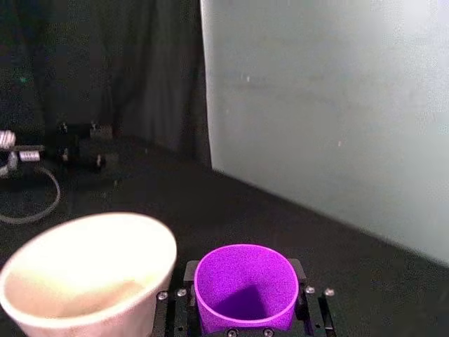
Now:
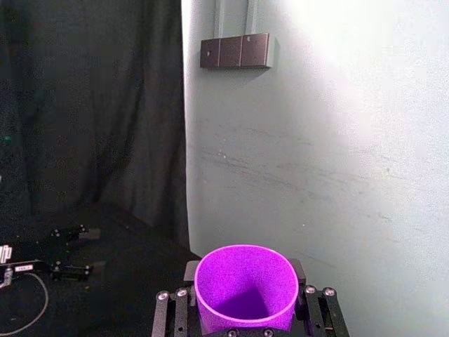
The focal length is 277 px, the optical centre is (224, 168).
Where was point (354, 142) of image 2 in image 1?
[407, 31]
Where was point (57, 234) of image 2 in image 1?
[65, 128]
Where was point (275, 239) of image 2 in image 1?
[306, 163]
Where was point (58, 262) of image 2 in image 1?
[66, 150]
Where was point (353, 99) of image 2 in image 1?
out of view
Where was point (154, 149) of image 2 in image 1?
[171, 76]
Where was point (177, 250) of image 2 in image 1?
[201, 168]
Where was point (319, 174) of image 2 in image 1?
[360, 80]
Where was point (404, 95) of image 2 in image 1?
out of view
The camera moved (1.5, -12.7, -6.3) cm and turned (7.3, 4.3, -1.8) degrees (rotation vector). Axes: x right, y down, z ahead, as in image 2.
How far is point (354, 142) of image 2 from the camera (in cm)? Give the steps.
In image 1: (407, 31)
Lens distortion: small
Corrected for the turn = (407, 31) rotated by (-7.3, -4.3, 1.8) degrees = (374, 82)
Parallax in y = 82 - 142 = -60 px
Pixels from centre = 82 - 168 = -86 px
Depth = (focal length * move down - pixels from centre * move ahead) / parallax = (277 * (-12.7) - (-86) * (-6.3)) / (-60) = (-3517.9 - 541.8) / (-60) = -4059.7 / (-60) = 67.7 cm
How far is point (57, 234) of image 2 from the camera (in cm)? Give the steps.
In image 1: (65, 128)
Lens distortion: small
Corrected for the turn = (65, 128) rotated by (-7.3, -4.3, 1.8) degrees = (39, 157)
Parallax in y = 157 - 234 = -77 px
Pixels from centre = 157 - 168 = -11 px
Depth = (focal length * move down - pixels from centre * move ahead) / parallax = (277 * (-12.7) - (-11) * (-6.3)) / (-77) = (-3517.9 - 69.3) / (-77) = -3587.2 / (-77) = 46.6 cm
